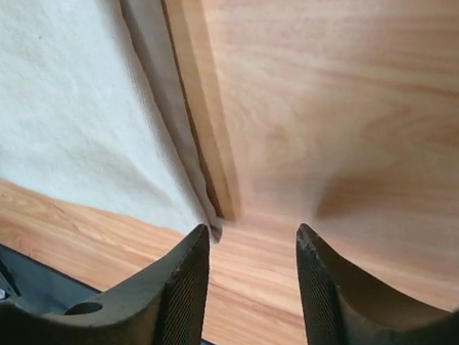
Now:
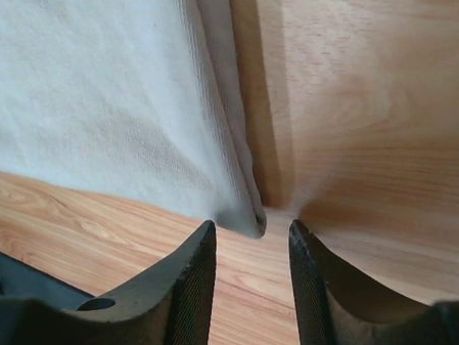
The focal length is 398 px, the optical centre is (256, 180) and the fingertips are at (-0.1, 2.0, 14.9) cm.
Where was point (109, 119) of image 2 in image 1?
[87, 148]
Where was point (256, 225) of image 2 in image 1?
[212, 233]
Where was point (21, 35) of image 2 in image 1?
[10, 79]
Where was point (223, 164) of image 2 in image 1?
[179, 187]
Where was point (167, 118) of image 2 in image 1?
[131, 151]
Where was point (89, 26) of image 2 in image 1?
[64, 75]
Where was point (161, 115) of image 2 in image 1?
[127, 148]
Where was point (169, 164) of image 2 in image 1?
[137, 186]
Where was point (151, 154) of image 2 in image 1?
[123, 177]
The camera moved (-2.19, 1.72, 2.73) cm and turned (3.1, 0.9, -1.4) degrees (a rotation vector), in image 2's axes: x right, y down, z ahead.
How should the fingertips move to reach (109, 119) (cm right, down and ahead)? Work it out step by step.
Match in image 1: (87, 148)
Lens distortion: small
Without the rotation = (87, 148) rotated by (-3.1, -0.9, 1.4) degrees = (81, 165)
Disparity in y = 165 - 119 = 46 px
Pixels from centre = 165 - 180 = -15 px
Depth = (focal length * move down - pixels from centre * move ahead) / disparity = (398 * 1.72 - (-15) * 2.73) / 46 = (684.56 - (-40.95)) / 46 = 725.51 / 46 = 15.8 cm
Right of the camera = (x - centre x) * depth / focal length = (109 - 256) * 15.8 / 398 = -5.8 cm
Down from the camera = (y - centre y) * depth / focal length = (119 - 180) * 15.8 / 398 = -2.4 cm
Offset = (right, down, depth) - fingertips = (-5.8, -2.4, 15.8) - (-0.1, 2.0, 14.9) = (-5.7, -4.4, 0.9) cm
Would closing now pinch that exact spot? no
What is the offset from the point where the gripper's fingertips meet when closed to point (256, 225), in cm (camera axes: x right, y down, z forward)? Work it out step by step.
Match in image 1: (212, 233)
Lens distortion: small
Without the rotation = (212, 233) rotated by (-3.1, -0.9, 1.4) degrees = (204, 254)
Disparity in x = 204 - 256 = -52 px
Pixels from centre = 204 - 256 = -52 px
Depth = (focal length * move right - pixels from centre * move ahead) / disparity = (398 * (-2.19) - (-52) * 2.73) / (-52) = (-871.62 - (-141.96)) / (-52) = -729.66 / (-52) = 14.0 cm
Right of the camera = (x - centre x) * depth / focal length = (256 - 256) * 14.0 / 398 = 0.0 cm
Down from the camera = (y - centre y) * depth / focal length = (225 - 180) * 14.0 / 398 = 1.6 cm
Offset = (right, down, depth) - fingertips = (0.0, 1.6, 14.0) - (-0.1, 2.0, 14.9) = (0.1, -0.4, -0.9) cm
Would closing now pinch that exact spot? yes
